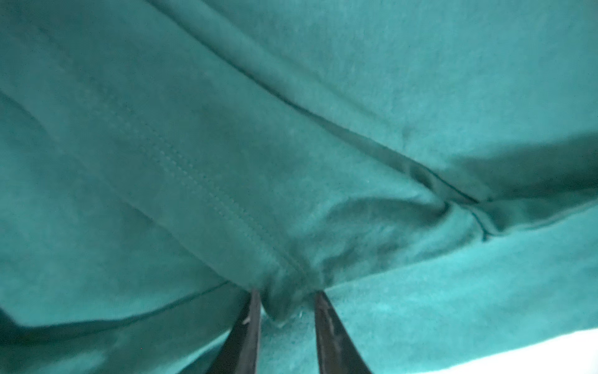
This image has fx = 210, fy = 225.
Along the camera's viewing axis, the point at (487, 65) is 0.086 metres out.
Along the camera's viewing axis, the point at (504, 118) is 0.091 metres out.
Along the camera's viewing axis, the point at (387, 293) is 0.108 metres out.
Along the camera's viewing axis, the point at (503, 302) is 0.116 metres out.
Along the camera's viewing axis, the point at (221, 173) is 0.087 metres out.
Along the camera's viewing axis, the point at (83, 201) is 0.080 metres out.
